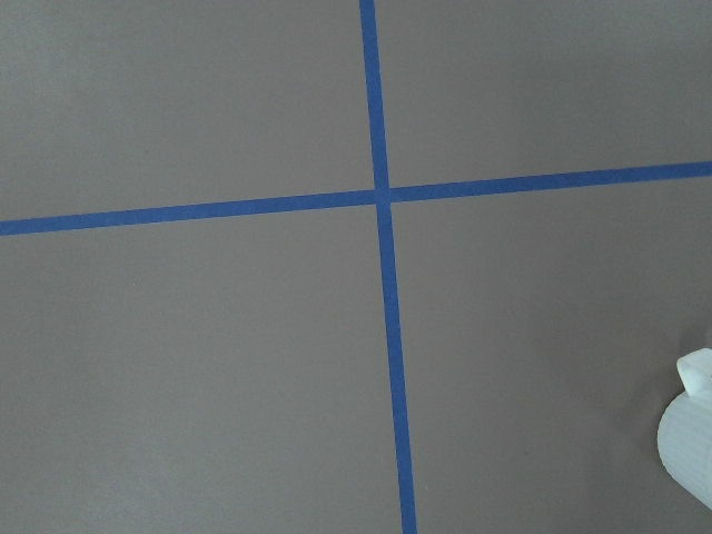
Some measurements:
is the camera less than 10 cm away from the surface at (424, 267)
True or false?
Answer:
False
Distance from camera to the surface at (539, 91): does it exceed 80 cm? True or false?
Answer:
False
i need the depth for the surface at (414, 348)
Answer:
35.3 cm
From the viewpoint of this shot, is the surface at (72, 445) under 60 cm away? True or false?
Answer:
True
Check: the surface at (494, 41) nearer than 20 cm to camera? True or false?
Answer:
False
